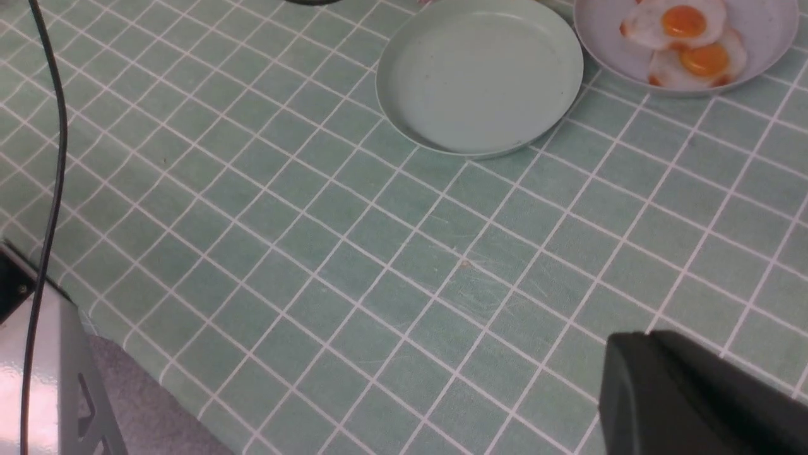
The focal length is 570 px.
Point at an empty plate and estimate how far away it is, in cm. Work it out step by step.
Pixel: (479, 76)
Edge pixels: (375, 78), (582, 78)
Size in pixels = 582 - 375 = 207 px
Actual size ≈ 19.1 cm
Distance = focal length · actual size / size in pixels = 570 · 19.1 / 207 = 52.6 cm
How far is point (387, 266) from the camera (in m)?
0.47
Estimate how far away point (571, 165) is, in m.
0.49
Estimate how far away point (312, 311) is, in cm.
46.9
